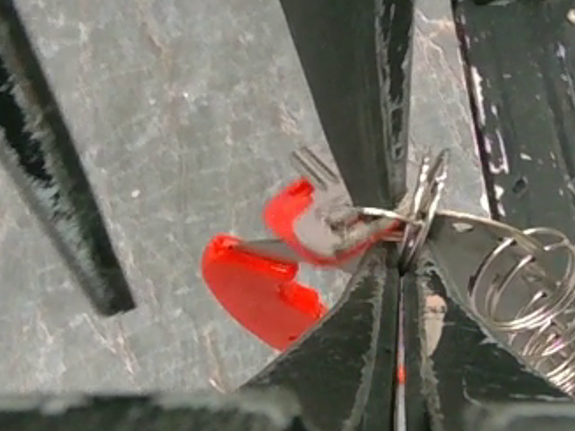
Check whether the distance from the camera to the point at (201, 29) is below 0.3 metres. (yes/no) No.
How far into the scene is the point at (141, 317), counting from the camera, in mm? 475 millimetres.
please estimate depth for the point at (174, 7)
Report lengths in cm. 58.6 centimetres.
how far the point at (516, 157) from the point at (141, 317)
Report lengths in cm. 24.4 centimetres.
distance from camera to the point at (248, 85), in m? 0.532 metres.
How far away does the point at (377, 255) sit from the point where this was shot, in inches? 5.3 inches.
